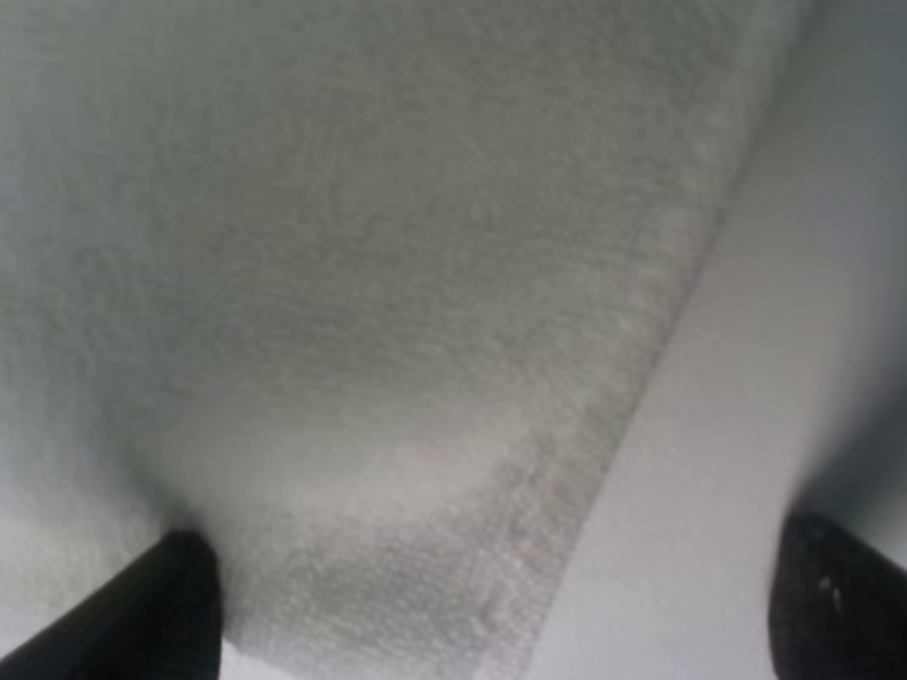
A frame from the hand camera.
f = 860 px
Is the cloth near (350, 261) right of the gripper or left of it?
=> Left
